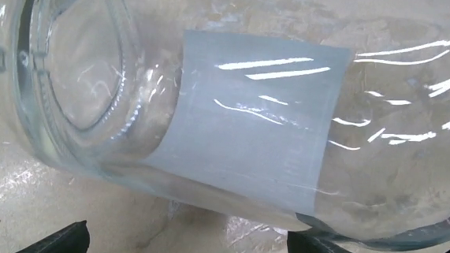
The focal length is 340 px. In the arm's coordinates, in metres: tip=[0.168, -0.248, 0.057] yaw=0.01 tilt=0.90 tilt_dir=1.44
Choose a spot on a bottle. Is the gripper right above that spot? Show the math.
Bottle: pixel (294, 105)
Spot straight below the gripper: (175, 220)
Gap right in the picture ~ 0.070 m
Gap up in the picture ~ 0.069 m
Picture right, in the arm's axes = (cos(yaw), sin(yaw)) = (cos(0.01), sin(0.01)) = (1.000, 0.010)
Picture up, in the arm's axes = (-sin(yaw), cos(yaw)) = (-0.010, 1.000)
Move = gap right * picture right + gap up * picture up = 0.070 * (1.000, 0.010) + 0.069 * (-0.010, 1.000) = (0.069, 0.070) m
Goal = tip + move = (0.168, -0.248) + (0.069, 0.070) = (0.237, -0.178) m
Distance to move = sqrt(0.069**2 + 0.070**2) = 0.098 m
Lined up (within 0.02 m)? 0.098 >= 0.02, so no
